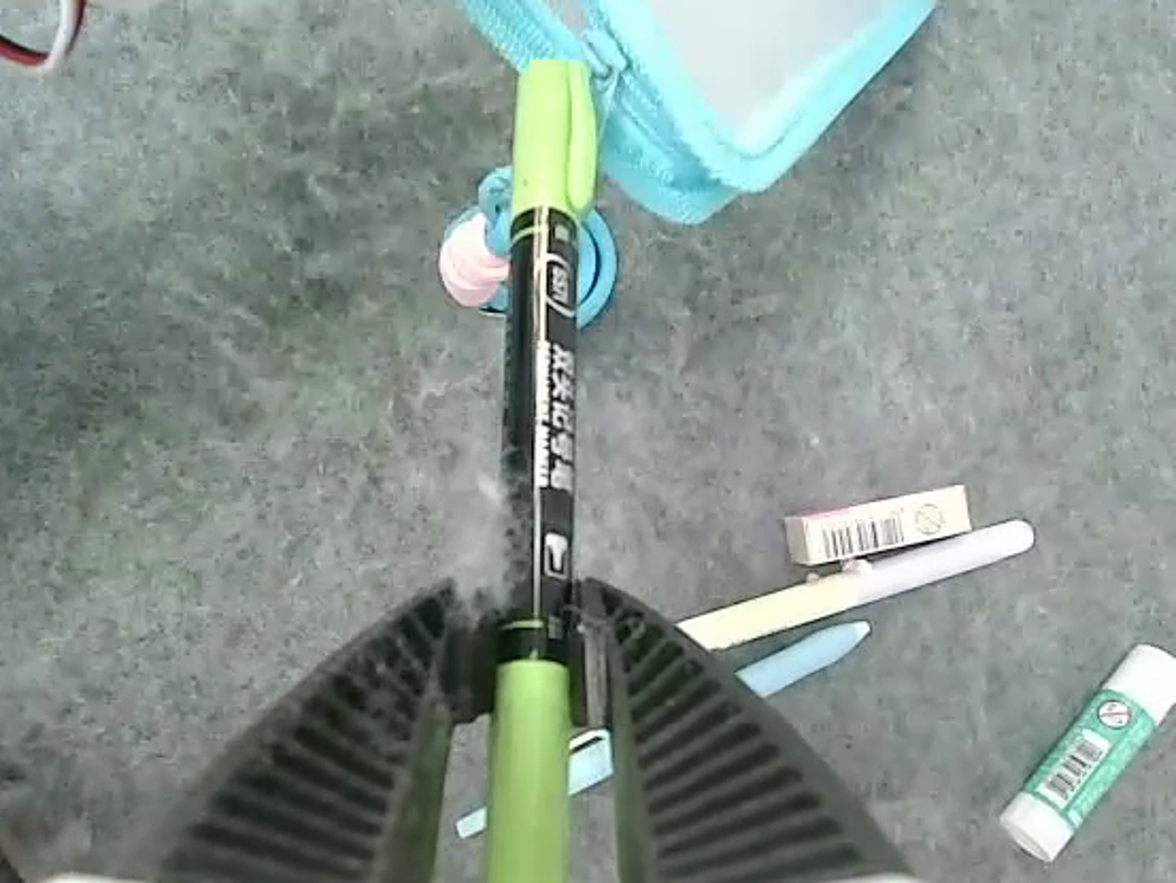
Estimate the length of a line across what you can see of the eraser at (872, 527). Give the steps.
Actual size ~ 6.3 cm
Opposite edges: (788, 544), (967, 510)
Apparent size = sqrt((967 - 788)**2 + (544 - 510)**2) = 182 px
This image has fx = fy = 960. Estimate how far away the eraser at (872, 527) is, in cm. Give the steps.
Depth = focal length * actual size / apparent size = 960 * 6.3 / 182 = 33.2 cm
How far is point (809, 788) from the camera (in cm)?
9.2
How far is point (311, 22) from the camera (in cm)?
28.9
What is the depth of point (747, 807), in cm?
9.1
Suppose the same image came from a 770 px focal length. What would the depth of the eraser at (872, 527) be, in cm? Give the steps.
Depth = focal length * actual size / apparent size = 770 * 6.3 / 182 = 26.7 cm
